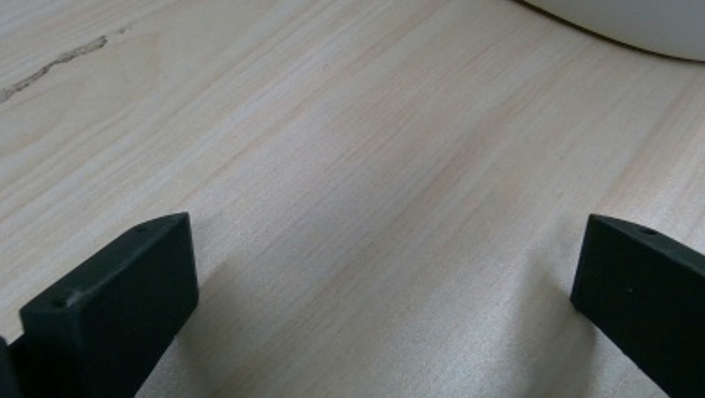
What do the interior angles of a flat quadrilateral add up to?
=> They add up to 360 degrees.
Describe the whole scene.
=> A pale wood-grain surface fills most of the view, with a dark, ragged mark at the upper left. Part of a smooth, whitish object with a curved edge shows at the top right. Black gripper fingers reach in from the lower left and right, with nothing between them.
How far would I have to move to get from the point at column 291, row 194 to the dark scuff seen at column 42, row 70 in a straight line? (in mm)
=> about 102mm
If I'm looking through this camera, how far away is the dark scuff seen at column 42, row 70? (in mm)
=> about 134mm
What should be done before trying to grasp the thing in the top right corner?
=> Move the camera to see it fully.
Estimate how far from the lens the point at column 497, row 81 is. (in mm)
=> about 132mm
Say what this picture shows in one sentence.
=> Two black gripper fingers are held open over a mostly bare, light wood-grain surface.
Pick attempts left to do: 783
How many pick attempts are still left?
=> 783 pick attempts
